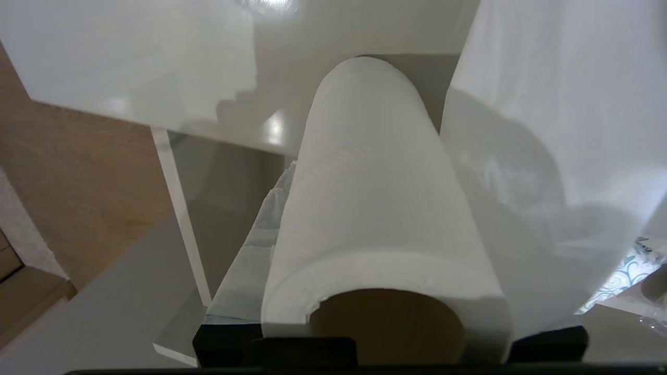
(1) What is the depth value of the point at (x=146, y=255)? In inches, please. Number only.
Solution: 38.0
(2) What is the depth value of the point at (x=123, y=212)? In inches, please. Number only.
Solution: 50.9
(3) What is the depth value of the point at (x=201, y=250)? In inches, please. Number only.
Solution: 14.1
